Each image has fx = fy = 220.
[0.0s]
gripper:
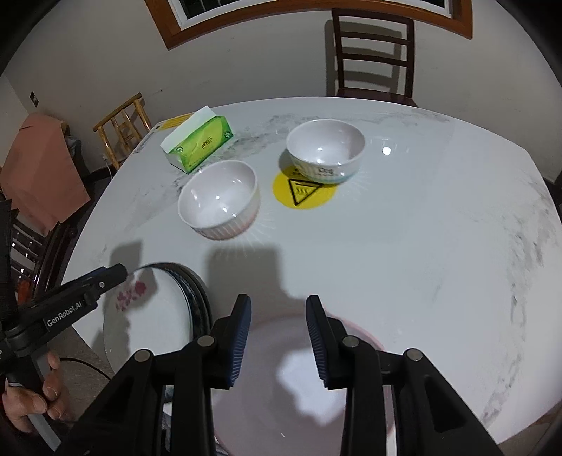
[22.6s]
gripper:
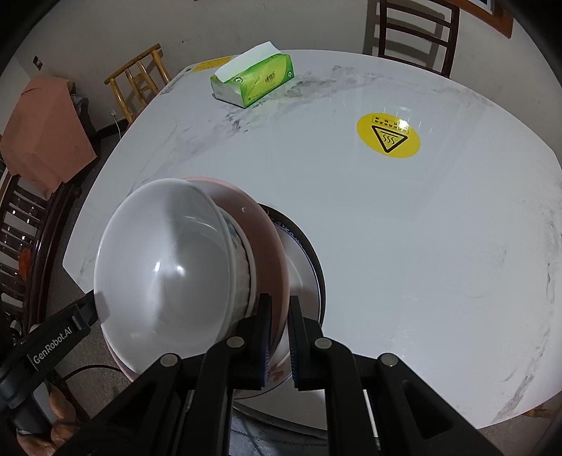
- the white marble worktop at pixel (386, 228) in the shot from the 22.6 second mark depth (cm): 21.2
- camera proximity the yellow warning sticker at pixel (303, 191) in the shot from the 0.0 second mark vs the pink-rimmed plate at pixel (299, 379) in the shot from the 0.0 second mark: pink-rimmed plate
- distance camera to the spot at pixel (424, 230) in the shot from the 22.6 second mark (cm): 20.2
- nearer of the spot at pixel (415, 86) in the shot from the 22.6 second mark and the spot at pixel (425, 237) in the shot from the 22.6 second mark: spot at pixel (425, 237) in the shot from the 22.6 second mark
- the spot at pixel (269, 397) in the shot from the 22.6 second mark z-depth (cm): 17.8
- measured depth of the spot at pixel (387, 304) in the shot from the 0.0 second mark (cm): 21.5
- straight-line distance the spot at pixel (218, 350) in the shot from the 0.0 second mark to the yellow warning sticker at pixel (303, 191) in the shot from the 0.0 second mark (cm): 27.4
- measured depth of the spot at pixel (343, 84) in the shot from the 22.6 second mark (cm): 30.7
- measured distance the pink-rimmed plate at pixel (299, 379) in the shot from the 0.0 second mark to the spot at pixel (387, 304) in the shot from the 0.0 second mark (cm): 12.8
